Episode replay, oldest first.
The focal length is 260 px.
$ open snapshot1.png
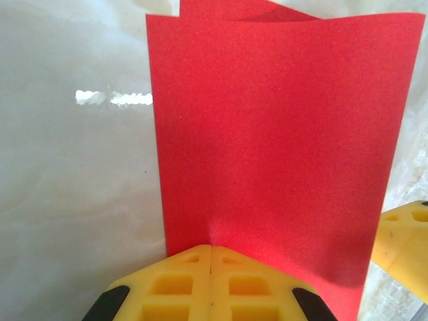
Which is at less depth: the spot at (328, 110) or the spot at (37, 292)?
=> the spot at (37, 292)
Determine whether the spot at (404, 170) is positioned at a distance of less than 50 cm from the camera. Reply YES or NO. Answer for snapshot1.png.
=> YES
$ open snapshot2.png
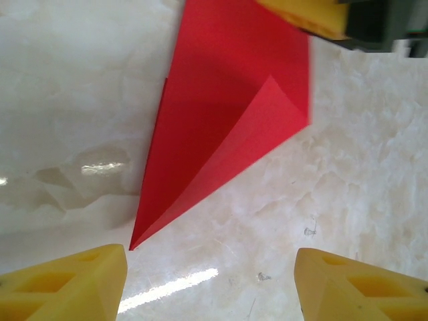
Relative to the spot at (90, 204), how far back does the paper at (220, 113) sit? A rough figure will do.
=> 3 cm
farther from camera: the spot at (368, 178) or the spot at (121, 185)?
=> the spot at (368, 178)
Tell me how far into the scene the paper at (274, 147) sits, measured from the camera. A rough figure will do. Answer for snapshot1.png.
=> 9 cm
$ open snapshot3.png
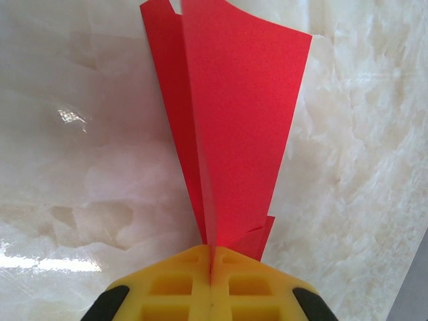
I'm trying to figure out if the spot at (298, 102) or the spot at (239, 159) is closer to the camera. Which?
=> the spot at (239, 159)
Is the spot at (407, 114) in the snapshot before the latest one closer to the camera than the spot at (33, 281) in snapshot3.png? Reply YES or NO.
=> NO
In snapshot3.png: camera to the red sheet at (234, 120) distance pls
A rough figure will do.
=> 16 cm
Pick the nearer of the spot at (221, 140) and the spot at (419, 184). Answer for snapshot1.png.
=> the spot at (221, 140)
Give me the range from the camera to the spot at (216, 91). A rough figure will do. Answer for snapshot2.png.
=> 16 cm
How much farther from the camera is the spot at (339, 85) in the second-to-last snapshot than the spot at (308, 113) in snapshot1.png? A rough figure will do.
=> 13 cm
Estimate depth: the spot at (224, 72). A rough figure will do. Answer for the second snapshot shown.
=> 16 cm
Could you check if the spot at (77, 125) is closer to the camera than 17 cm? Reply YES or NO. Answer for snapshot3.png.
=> YES
